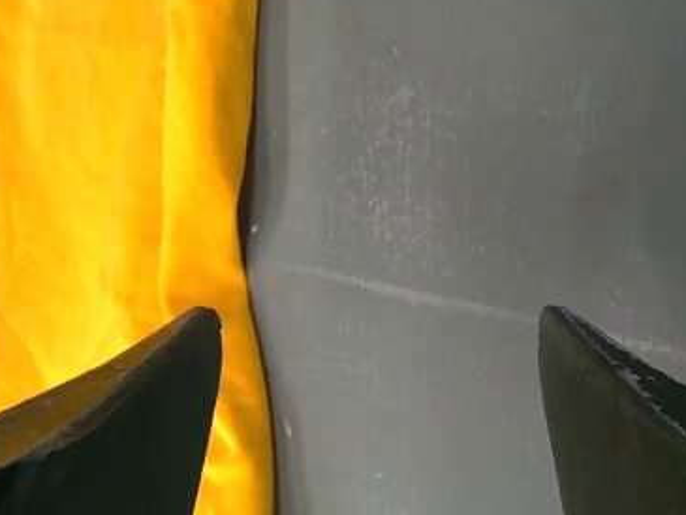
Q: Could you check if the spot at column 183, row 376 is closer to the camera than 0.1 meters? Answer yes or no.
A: no
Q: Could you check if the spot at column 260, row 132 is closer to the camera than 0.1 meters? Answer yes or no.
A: no
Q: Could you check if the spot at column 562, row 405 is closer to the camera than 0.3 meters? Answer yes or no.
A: yes
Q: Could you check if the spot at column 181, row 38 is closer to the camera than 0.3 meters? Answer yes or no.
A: yes
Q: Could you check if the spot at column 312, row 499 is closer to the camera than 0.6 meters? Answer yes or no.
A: yes
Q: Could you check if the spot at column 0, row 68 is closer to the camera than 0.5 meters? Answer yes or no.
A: yes
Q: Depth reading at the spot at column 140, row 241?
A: 0.265 meters
